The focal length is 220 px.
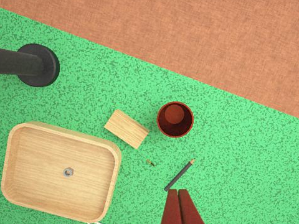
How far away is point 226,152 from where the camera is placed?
0.48 meters

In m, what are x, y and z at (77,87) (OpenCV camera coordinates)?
(-0.158, -0.052, 0.493)

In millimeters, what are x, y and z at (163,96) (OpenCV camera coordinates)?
(34, -33, 476)

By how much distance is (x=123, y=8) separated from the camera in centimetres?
131.5

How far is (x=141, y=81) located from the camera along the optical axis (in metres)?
0.48

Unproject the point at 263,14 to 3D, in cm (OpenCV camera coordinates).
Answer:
(67.0, -57.2, 123.8)

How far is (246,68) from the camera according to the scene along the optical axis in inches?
50.62

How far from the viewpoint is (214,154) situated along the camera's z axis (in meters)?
0.48

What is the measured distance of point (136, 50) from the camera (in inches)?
52.70

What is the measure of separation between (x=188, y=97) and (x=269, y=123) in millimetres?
190

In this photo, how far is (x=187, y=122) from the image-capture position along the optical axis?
0.43 m

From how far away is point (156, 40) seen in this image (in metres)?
1.32

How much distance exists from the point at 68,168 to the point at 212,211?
1.161 feet

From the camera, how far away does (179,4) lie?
4.199 ft
